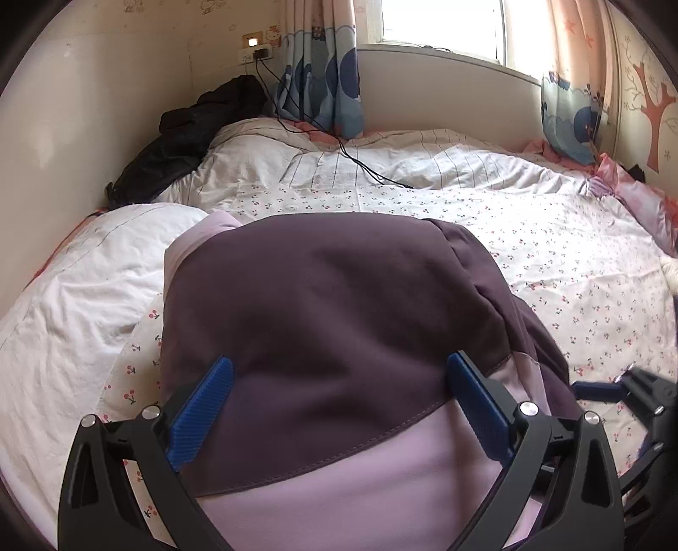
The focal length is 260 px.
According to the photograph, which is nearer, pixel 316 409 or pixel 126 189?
pixel 316 409

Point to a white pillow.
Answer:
[72, 297]

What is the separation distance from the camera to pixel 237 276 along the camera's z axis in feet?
0.448

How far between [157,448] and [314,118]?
1.000 meters

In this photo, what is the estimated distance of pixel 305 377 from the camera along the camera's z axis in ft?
0.363

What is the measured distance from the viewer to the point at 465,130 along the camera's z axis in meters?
0.860

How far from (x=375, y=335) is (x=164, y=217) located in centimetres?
44.2

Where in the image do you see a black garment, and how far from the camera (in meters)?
[187, 136], 0.514 meters

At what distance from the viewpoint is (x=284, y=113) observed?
30.50 inches

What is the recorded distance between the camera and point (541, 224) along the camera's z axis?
0.453m

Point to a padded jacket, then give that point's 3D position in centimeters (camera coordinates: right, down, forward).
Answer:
(322, 305), at (-0.8, 1.1, 12.4)

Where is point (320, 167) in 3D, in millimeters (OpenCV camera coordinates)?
(-50, -307, 644)

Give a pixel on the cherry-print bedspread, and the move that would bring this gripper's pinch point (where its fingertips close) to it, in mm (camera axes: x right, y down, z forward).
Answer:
(551, 263), offset (371, -70, 215)

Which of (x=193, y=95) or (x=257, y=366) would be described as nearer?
(x=257, y=366)

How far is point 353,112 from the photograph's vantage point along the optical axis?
2.558 feet

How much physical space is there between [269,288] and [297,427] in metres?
0.069

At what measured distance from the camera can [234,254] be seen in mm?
146

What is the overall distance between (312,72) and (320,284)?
94.1 cm

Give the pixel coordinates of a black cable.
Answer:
(339,144)

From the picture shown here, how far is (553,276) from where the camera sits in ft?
1.041

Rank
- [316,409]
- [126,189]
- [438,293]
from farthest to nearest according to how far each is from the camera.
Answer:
[126,189], [438,293], [316,409]

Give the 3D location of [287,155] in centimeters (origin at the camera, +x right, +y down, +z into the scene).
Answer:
(-14.9, -36.2, 66.6)
